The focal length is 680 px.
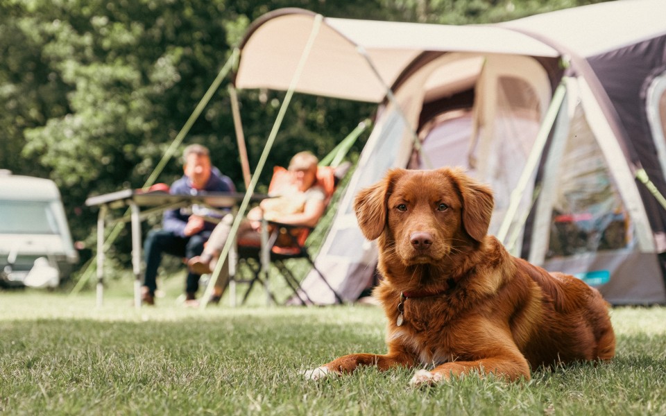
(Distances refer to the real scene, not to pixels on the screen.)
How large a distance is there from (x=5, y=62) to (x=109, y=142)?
15.6ft

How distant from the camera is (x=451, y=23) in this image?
16562 mm

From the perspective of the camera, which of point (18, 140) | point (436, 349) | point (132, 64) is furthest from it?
point (18, 140)

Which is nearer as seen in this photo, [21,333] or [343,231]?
[21,333]

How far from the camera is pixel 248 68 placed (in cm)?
827

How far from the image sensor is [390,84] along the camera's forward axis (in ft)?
26.2

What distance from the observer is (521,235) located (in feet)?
19.7

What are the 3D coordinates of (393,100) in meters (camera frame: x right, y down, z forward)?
(0.50, -0.90, 5.71)

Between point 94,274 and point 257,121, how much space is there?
502 centimetres

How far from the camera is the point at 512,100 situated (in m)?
6.66

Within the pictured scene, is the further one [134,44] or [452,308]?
[134,44]

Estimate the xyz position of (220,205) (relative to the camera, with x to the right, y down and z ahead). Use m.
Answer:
(-1.10, -0.02, 6.64)

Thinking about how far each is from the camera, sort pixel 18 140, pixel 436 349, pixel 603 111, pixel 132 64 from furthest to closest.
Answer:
pixel 18 140 > pixel 132 64 > pixel 603 111 > pixel 436 349

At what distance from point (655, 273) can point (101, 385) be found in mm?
4733

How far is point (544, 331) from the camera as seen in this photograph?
2.59m

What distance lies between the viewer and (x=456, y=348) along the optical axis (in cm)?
233

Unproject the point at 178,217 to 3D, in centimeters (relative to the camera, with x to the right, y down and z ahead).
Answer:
(-171, 10, 756)

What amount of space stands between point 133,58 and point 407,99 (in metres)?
10.0

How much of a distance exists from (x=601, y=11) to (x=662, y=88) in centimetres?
139

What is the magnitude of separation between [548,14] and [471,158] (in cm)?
168

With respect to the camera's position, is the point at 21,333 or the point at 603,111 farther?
the point at 603,111

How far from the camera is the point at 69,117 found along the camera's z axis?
1594cm

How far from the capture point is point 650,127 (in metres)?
5.46
